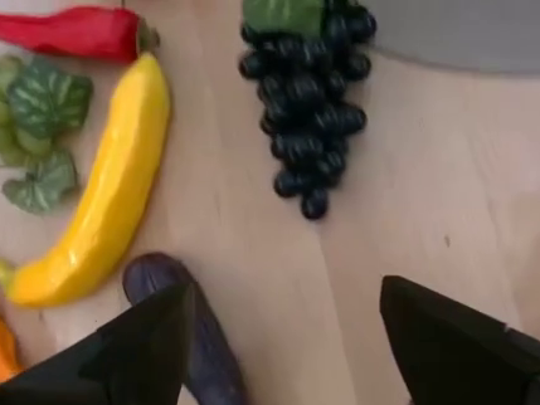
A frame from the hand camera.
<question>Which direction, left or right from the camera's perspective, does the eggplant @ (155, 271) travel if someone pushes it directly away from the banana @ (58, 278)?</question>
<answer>right</answer>
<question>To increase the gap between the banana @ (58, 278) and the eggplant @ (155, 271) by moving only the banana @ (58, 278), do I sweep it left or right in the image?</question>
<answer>left</answer>
